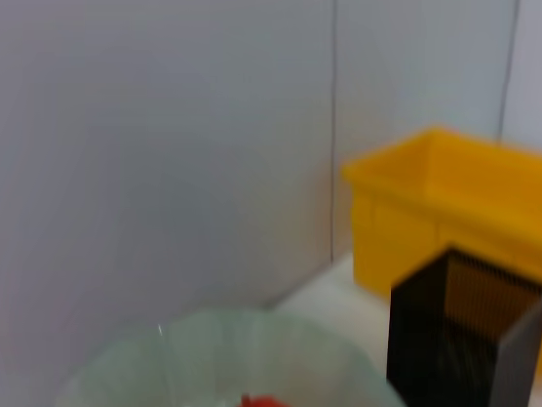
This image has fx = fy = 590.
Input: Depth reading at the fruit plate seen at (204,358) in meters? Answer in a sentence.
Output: I'd say 0.419 m.
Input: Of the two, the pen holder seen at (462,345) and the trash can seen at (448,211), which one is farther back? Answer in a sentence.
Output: The trash can is farther.
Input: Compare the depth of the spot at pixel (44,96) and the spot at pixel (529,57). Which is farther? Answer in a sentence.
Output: My answer is the spot at pixel (529,57).
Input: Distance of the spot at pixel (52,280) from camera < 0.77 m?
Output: Yes
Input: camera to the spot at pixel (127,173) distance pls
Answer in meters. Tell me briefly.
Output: 0.371 m.
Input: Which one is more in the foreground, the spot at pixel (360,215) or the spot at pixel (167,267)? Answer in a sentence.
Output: That's the spot at pixel (167,267).
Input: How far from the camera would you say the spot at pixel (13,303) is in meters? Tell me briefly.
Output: Estimated at 0.338 m.
